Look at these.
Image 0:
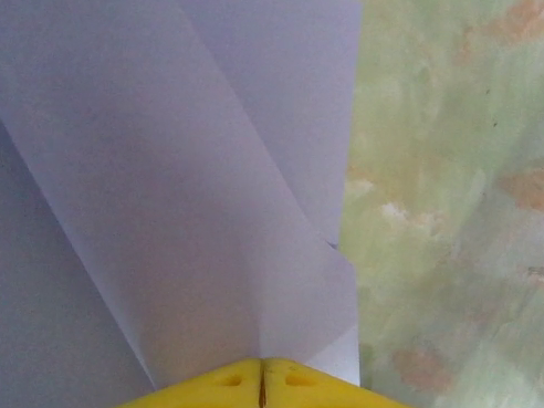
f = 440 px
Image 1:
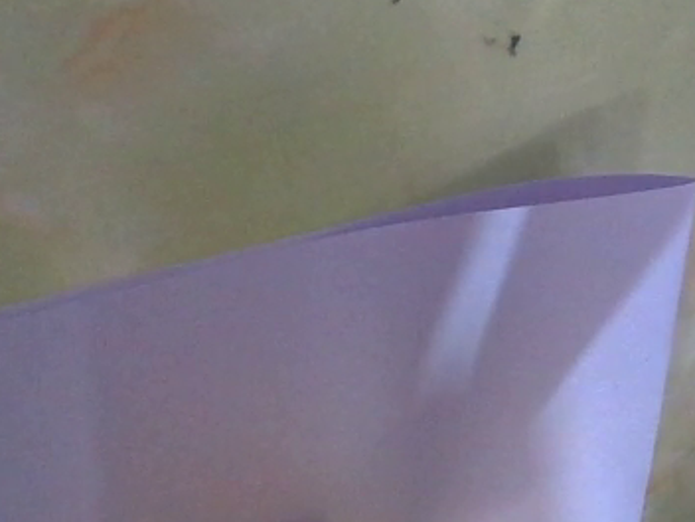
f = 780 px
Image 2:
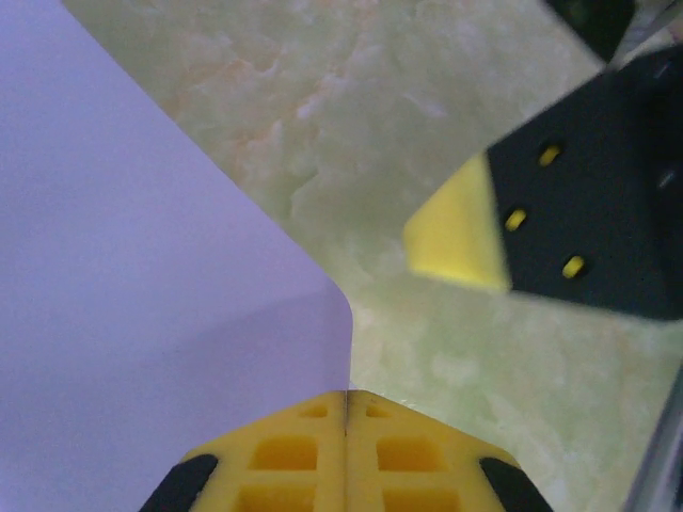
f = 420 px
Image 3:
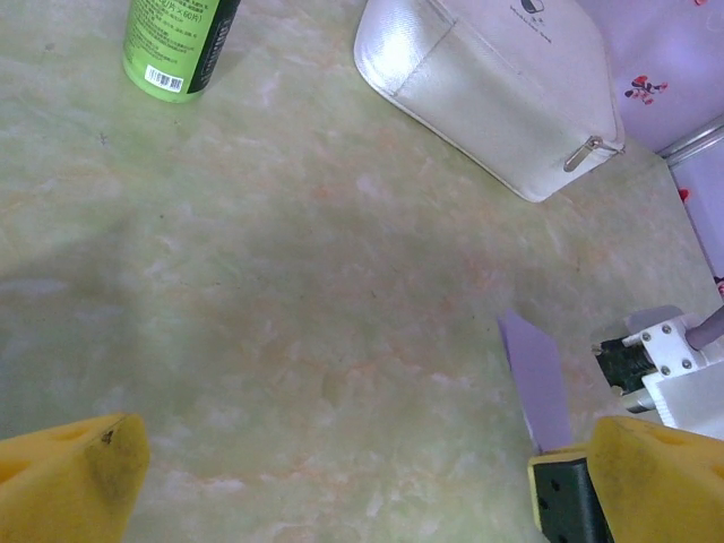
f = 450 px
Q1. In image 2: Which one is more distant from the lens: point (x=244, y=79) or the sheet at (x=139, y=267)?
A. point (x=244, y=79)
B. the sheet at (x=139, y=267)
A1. A.

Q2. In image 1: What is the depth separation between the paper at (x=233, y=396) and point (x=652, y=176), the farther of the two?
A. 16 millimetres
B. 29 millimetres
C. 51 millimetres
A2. B.

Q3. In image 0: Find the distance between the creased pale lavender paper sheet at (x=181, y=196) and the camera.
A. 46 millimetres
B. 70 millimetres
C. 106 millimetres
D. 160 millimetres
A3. B.

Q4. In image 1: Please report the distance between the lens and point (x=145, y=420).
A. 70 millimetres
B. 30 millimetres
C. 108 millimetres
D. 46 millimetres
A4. A.

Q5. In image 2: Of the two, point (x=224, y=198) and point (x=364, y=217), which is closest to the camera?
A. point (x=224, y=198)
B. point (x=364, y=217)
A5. A.

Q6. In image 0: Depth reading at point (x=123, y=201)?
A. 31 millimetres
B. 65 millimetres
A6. B.

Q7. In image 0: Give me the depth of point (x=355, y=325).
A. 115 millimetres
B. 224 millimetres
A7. A.

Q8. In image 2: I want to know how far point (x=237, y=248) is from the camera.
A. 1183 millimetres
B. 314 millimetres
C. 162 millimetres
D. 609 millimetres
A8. C.

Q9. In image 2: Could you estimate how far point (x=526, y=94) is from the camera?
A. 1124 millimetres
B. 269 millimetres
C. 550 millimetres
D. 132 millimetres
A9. B.

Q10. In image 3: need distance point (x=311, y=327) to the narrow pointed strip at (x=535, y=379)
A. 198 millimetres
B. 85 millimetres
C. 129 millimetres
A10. A.

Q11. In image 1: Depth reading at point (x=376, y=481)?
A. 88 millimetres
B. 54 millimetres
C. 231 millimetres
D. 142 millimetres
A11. A.

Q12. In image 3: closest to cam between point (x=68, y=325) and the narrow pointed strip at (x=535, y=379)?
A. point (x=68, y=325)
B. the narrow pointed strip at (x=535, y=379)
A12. A.

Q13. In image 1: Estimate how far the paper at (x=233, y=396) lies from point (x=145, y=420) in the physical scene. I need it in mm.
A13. 9 millimetres

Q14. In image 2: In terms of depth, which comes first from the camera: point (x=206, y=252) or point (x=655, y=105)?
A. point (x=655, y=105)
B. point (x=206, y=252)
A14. A.

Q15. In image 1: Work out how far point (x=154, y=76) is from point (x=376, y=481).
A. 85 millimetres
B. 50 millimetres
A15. B.

